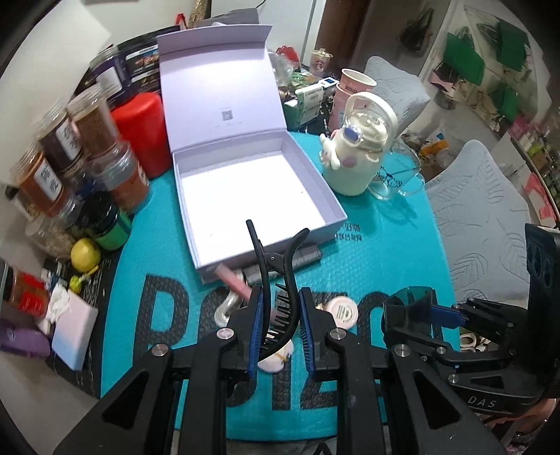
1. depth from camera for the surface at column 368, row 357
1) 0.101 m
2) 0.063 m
2
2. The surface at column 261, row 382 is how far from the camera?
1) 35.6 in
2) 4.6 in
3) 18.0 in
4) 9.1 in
4
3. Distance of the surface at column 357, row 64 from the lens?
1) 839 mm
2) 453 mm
1
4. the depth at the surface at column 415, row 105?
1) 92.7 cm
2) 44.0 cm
2
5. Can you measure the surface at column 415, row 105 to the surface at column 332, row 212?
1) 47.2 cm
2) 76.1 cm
1
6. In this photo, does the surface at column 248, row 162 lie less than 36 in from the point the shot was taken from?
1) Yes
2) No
1
